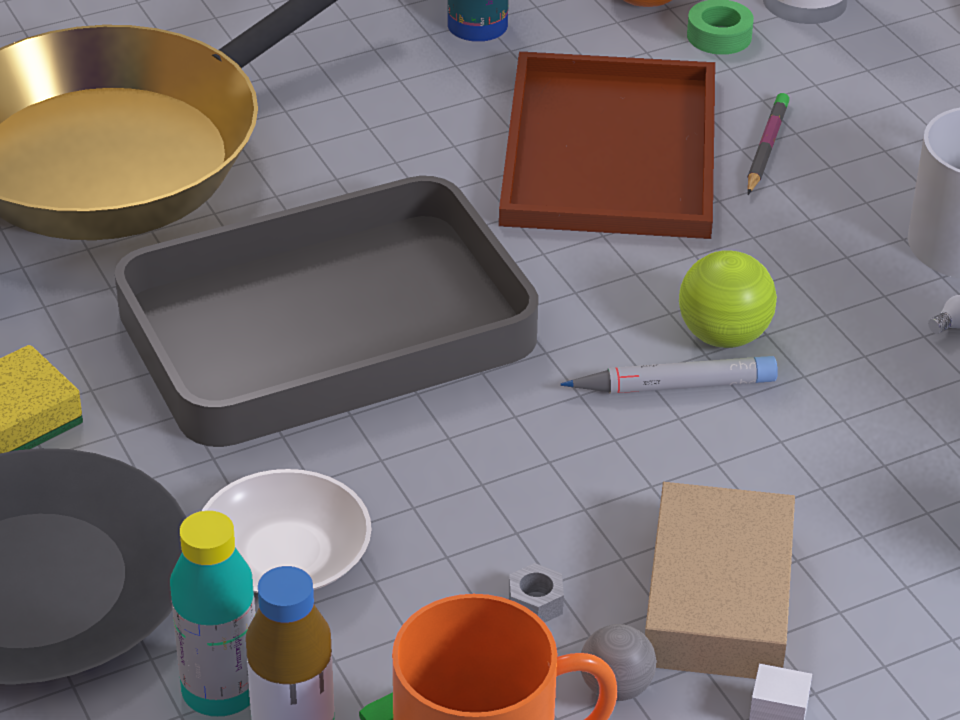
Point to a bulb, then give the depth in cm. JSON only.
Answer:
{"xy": [947, 316], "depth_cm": 166.3}

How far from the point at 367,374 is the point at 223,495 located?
139 millimetres

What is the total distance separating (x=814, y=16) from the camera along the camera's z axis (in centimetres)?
196.8

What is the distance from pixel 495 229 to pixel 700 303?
20.2 centimetres

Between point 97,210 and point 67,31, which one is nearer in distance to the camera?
point 97,210

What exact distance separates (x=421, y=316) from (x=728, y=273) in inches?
8.58

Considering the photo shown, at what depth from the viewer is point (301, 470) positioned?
60.33 inches

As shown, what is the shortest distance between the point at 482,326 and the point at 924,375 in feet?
0.998

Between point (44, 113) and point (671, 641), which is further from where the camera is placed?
point (44, 113)

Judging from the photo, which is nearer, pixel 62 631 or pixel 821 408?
pixel 62 631

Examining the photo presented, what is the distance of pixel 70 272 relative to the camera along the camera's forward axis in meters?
1.716

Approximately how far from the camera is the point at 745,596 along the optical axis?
1.436 metres

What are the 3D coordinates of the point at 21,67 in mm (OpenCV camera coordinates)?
(-354, -226, 1859)

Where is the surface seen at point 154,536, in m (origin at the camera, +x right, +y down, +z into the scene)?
(-0.203, 0.110, 1.498)

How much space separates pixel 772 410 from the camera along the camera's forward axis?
1.613 metres

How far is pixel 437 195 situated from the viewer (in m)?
1.751

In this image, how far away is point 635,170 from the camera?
1.812m

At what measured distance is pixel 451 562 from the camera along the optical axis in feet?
4.929

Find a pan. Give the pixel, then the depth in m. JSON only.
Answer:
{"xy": [125, 123], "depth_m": 1.848}
